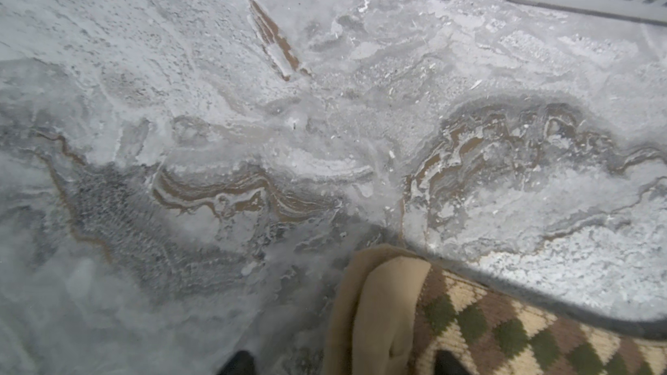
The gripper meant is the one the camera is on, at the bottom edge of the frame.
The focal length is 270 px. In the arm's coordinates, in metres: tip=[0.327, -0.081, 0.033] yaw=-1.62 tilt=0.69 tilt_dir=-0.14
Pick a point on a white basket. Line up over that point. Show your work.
White basket: pixel (623, 2)
Spot straight below the gripper: (341, 351)
Gap right in the image ≈ 0.145 m
Gap up in the image ≈ 0.160 m
Image right, in the arm's axes = (cos(yaw), sin(yaw)) = (cos(-1.62), sin(-1.62)) = (-0.049, -0.999)
Image up, in the arm's axes = (-sin(yaw), cos(yaw)) = (0.999, -0.049)
Move = gap right × image right + gap up × image up = 0.145 × (-0.049, -0.999) + 0.160 × (0.999, -0.049) = (0.153, -0.153) m
Goal = tip + move = (0.327, -0.081) + (0.153, -0.153) = (0.480, -0.234) m
Distance to move = √(0.153² + (-0.153)²) = 0.216 m
Lined up before moving (within 0.02 m)? 0.216 ≥ 0.02, so no
